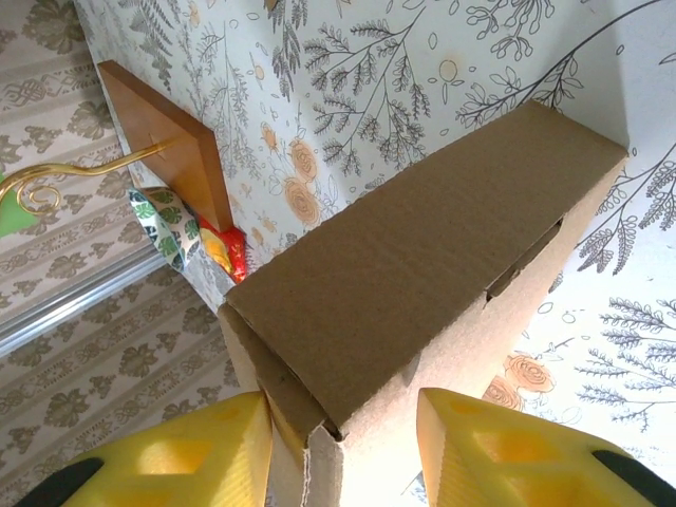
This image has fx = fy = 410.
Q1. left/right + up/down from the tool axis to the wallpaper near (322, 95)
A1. 11 mm left, 53 mm up

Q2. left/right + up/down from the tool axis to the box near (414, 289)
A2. 16 mm right, 24 mm up

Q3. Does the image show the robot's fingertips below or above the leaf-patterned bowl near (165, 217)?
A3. below

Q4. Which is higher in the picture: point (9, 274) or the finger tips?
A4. point (9, 274)

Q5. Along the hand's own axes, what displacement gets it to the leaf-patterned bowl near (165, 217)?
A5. 198 mm left, 89 mm down, 374 mm forward

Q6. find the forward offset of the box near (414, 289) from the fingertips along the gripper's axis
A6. 13 mm

